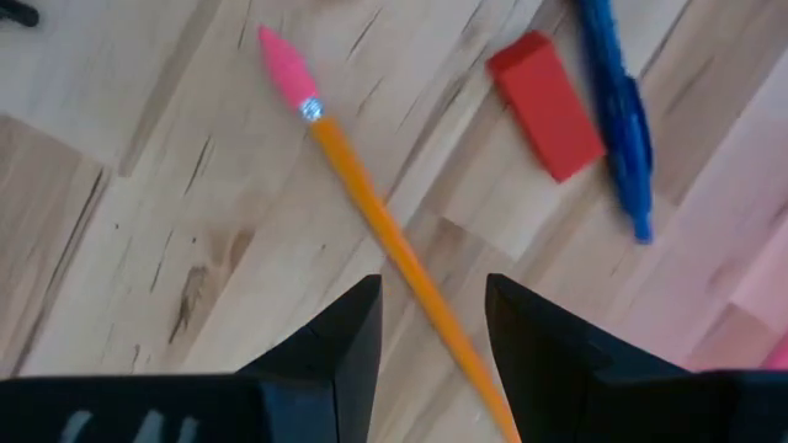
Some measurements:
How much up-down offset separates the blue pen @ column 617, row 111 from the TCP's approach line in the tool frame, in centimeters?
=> 4.3 up
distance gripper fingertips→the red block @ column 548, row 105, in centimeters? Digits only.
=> 7.6
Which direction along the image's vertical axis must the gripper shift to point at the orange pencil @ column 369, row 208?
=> up
